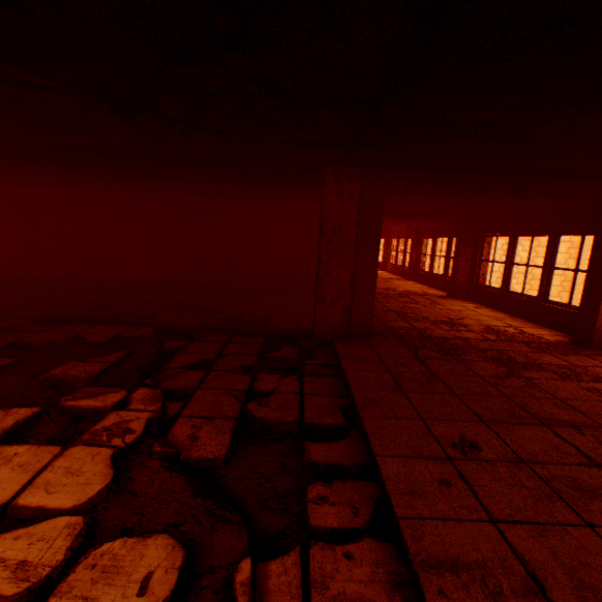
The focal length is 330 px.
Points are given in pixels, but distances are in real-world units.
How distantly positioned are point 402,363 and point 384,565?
290 cm

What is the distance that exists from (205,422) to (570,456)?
9.56ft

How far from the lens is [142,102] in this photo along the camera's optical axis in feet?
10.1

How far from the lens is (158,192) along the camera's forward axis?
9.42 metres

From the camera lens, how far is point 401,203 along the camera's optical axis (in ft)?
29.3

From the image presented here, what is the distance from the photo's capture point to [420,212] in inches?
395

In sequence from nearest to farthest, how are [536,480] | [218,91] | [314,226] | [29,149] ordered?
1. [536,480]
2. [218,91]
3. [29,149]
4. [314,226]

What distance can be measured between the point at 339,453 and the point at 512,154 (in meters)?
3.92

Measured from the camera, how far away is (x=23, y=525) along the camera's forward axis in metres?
1.74

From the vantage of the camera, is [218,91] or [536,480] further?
[218,91]

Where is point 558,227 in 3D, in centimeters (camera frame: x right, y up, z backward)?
(540, 155, -701)

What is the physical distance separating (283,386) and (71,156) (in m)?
5.04

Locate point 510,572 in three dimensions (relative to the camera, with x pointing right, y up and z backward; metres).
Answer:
(1.01, -1.31, -1.59)

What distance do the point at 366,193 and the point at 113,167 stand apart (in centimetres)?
455

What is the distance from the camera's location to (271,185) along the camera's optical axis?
712 cm

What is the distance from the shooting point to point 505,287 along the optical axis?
874 cm

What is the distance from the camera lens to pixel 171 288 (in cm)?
949

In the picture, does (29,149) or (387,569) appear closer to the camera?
(387,569)

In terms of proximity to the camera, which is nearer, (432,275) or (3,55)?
(3,55)

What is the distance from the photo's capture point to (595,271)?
18.2 ft

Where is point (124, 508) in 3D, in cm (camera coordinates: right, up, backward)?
(-106, -125, -197)

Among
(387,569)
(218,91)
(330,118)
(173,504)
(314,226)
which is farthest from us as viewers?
(314,226)

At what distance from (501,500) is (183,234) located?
391 inches
